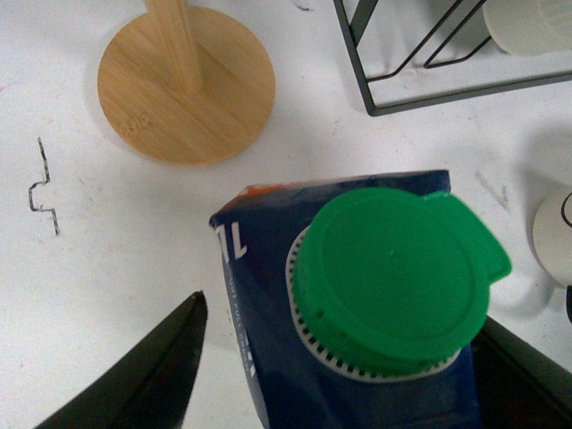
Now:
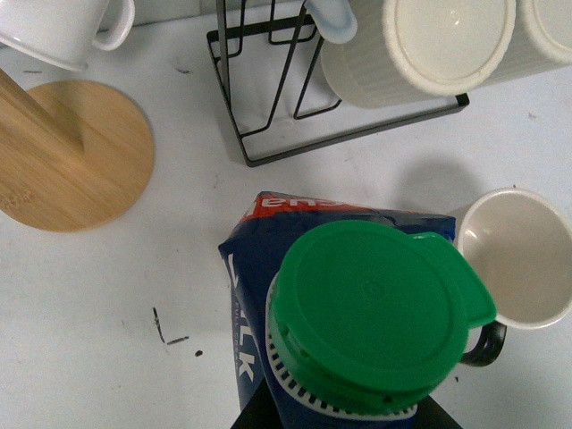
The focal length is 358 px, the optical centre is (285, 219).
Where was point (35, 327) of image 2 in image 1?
[146, 262]
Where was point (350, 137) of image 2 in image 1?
[478, 93]
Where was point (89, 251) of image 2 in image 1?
[203, 189]
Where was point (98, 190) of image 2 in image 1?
[218, 124]
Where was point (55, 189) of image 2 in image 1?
[174, 119]
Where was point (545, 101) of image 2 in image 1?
out of view
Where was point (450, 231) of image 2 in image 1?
on the gripper
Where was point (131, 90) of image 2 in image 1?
[250, 24]
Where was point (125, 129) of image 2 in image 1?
[247, 61]
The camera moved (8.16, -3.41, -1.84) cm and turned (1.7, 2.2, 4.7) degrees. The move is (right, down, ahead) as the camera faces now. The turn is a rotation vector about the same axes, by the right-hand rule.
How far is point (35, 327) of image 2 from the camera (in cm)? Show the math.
Match in image 1: (146, 262)
Lens distortion: small
Without the rotation = (146, 262) rotated by (-1.7, -2.2, -4.7) degrees = (134, 286)
Parallax in x = 134 − 35 = 99 px
Pixels from centre = 134 − 285 = -151 px
Depth = (focal length × move right − pixels from centre × move ahead) / parallax = (358 × 8.16 − (-151) × (-1.84)) / 99 = (2921.28 − 277.84) / 99 = 2643.44 / 99 = 26.7 cm
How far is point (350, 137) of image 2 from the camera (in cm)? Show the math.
Match in image 1: (478, 93)
Lens distortion: small
Without the rotation = (478, 93) rotated by (-1.7, -2.2, -4.7) degrees = (449, 93)
Parallax in x = 449 − 350 = 99 px
Pixels from centre = 449 − 285 = 164 px
Depth = (focal length × move right − pixels from centre × move ahead) / parallax = (358 × 8.16 − 164 × (-1.84)) / 99 = (2921.28 − (-301.76)) / 99 = 3223.04 / 99 = 32.6 cm
